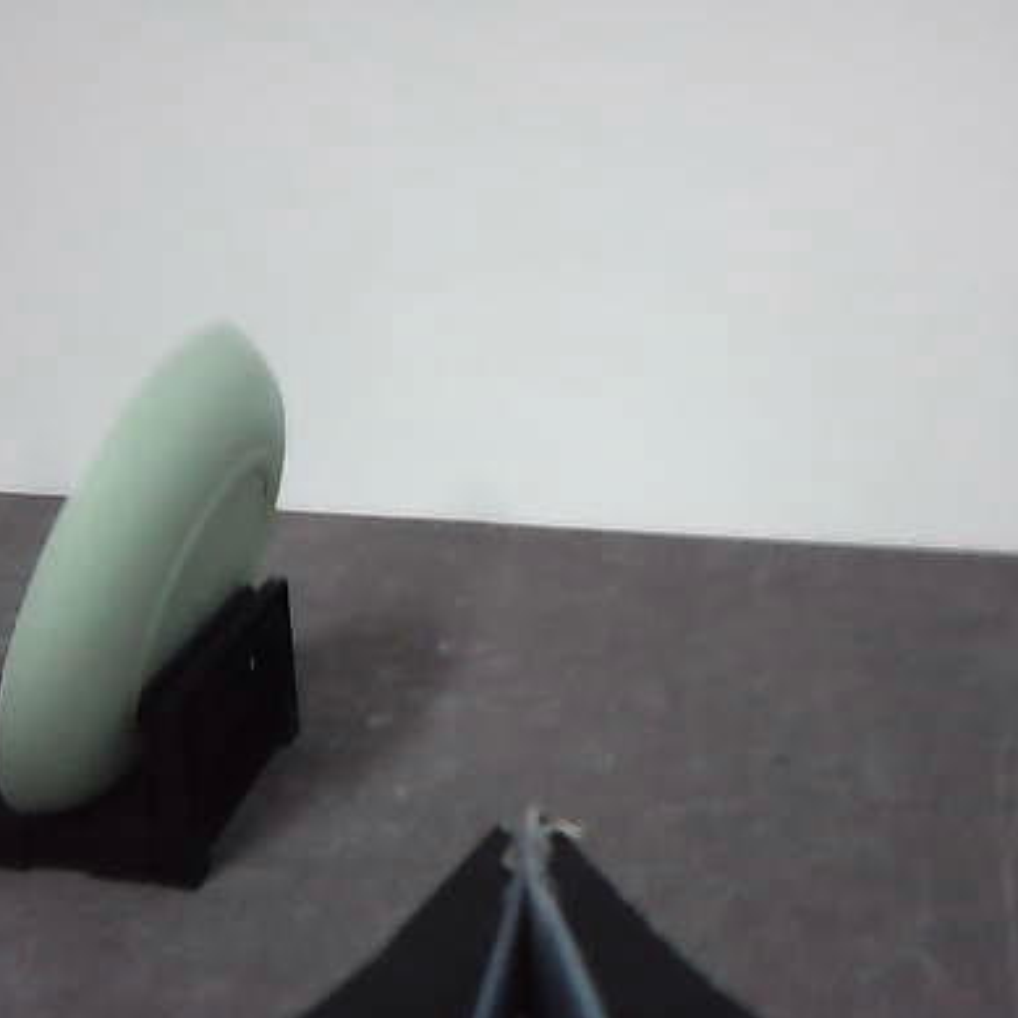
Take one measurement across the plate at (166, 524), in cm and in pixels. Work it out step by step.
Physical size ≈ 17.6 cm
Edges: (2, 795), (267, 368)
Apparent size = √((267 − 2)² + (795 − 368)²) = 503 px
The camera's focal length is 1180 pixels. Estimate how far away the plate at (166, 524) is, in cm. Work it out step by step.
Depth = focal length × physical size ÷ apparent size = 1180 × 17.6 ÷ 503 = 41.3 cm
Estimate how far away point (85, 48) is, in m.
0.70
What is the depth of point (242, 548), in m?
0.47
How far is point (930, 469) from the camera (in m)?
0.74
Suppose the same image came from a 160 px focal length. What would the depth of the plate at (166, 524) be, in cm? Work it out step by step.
Depth = focal length × physical size ÷ apparent size = 160 × 17.6 ÷ 503 = 5.6 cm
